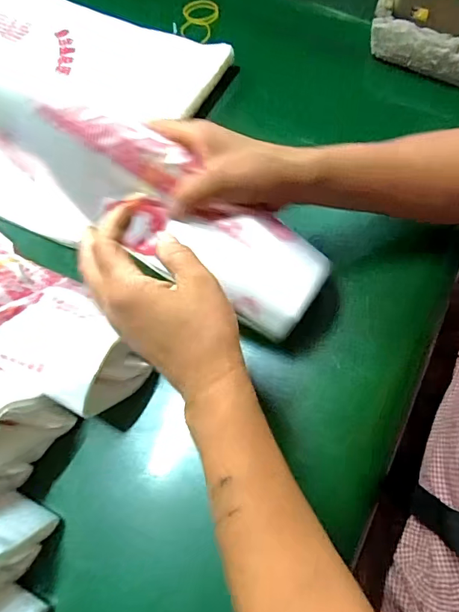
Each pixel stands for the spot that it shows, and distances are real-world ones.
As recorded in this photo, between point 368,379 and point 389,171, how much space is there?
172mm

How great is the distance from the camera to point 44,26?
22.86 inches

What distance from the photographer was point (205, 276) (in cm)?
27.4

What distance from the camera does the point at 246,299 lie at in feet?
1.126

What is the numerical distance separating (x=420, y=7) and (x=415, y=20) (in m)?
0.013

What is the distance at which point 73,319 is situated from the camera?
0.361 metres

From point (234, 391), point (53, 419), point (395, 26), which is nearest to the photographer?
point (234, 391)

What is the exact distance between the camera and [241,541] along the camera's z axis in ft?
0.747

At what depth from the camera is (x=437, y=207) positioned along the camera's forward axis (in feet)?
1.102

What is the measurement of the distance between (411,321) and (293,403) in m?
0.131

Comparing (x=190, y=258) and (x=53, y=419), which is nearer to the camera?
(x=190, y=258)

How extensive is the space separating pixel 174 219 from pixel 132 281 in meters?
0.103

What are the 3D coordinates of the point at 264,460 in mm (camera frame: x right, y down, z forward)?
(22, 86, 244)

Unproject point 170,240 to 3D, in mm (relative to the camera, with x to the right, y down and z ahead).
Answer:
(-35, -44, 296)

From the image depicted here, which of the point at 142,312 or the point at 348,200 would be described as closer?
the point at 142,312

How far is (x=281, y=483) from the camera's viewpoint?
24.6 cm

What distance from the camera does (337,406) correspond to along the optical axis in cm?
34.8

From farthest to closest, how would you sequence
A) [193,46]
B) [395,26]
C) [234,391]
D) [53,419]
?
[193,46] → [395,26] → [53,419] → [234,391]

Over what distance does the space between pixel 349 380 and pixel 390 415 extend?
4.9 cm

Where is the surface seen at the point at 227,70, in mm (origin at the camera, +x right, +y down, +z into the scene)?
(3, -281, 517)

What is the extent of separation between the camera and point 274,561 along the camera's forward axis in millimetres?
221

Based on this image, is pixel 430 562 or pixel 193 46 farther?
pixel 193 46

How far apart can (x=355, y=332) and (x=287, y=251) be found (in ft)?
0.312
